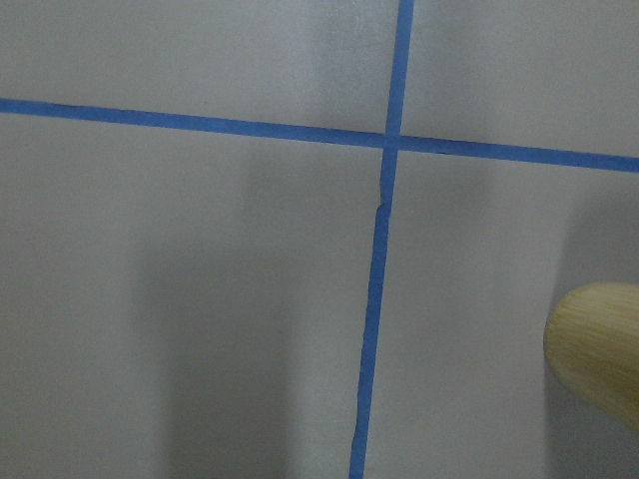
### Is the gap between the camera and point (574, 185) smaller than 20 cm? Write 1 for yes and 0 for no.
0

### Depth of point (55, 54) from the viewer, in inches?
12.8 in from the camera.

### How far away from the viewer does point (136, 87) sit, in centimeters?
32.3 cm or so.

